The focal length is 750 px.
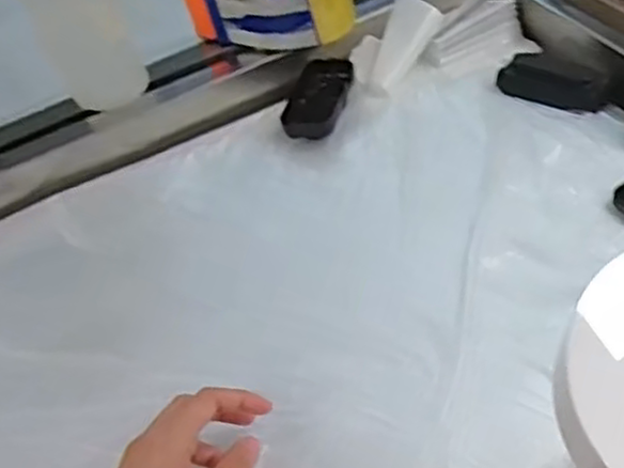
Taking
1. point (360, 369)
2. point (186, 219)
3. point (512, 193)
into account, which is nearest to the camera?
point (360, 369)

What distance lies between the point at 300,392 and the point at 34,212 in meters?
0.35

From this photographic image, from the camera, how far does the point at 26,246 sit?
28.35 inches

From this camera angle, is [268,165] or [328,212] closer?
[328,212]

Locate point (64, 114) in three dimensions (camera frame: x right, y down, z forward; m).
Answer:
(-0.227, -0.110, 0.822)

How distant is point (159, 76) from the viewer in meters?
0.84

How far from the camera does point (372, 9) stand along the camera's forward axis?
0.83 metres

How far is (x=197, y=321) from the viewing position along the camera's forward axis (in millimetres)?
598

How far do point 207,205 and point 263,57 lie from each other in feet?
0.66

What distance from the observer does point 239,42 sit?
834mm

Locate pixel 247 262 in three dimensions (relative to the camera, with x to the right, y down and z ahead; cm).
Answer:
(-4.7, 2.5, 63.8)

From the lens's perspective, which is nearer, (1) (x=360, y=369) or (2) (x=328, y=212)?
(1) (x=360, y=369)

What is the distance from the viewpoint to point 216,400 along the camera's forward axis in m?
0.47

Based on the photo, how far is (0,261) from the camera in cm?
71.8

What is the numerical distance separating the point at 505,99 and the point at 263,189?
0.817 feet

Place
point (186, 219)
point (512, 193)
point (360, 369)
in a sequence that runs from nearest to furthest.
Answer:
1. point (360, 369)
2. point (512, 193)
3. point (186, 219)

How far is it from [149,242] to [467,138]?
294 millimetres

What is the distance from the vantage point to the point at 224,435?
1.694 ft

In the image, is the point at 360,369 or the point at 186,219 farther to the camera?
the point at 186,219

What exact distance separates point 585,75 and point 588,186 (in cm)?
14.8

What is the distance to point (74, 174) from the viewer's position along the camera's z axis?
80.3 centimetres

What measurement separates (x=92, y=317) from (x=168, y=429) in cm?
19.5

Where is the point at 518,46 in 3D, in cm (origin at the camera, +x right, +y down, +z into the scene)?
(22.8, -20.3, 81.6)
